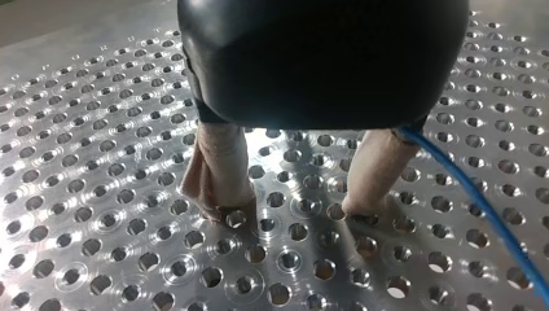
**checking depth order, pixel column 165, row 33 or pixel column 481, row 103 nearer the camera?**
pixel column 481, row 103

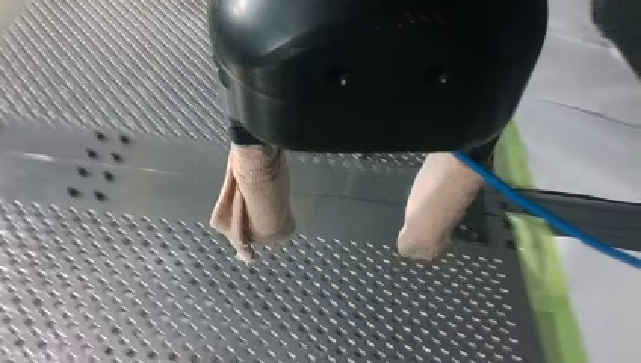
**checking depth order, pixel column 552, row 233 or pixel column 546, row 123 nearer the camera?**
pixel column 552, row 233

